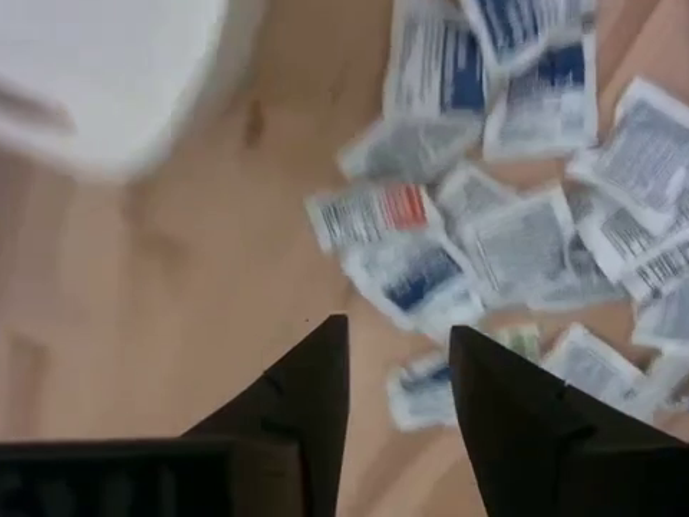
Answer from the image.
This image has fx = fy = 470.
- nearer of the surface at (521,487) and the surface at (17,73): The surface at (521,487).
- lens-to-surface at (33,30) distance: 19.2 centimeters.
- depth to the surface at (85,211): 23.2 centimeters.
- distance from camera to the surface at (521,408): 6.9 centimeters.
- the surface at (299,473) depth value: 6.2 centimeters.
- estimated depth of the surface at (116,329): 25.9 centimeters.
